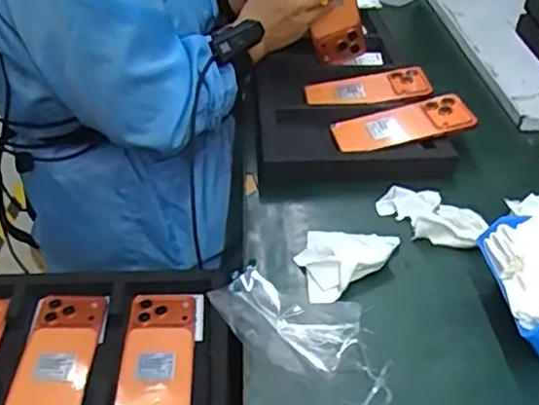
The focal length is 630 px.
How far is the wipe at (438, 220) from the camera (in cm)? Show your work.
Edges: (383, 195), (476, 245)
Actual size across the view ≈ 11.1 cm
Size in pixels = √((476 - 383)² + (245 - 195)²) = 106 px
Depth = focal length · actual size / size in pixels = 630 · 11.1 / 106 = 66.0 cm
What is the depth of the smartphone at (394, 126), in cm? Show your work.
Edges: (335, 143), (469, 108)
Actual size across the view ≈ 16.9 cm
Size in pixels = √((469 - 335)² + (143 - 108)²) = 138 px
Depth = focal length · actual size / size in pixels = 630 · 16.9 / 138 = 77.2 cm
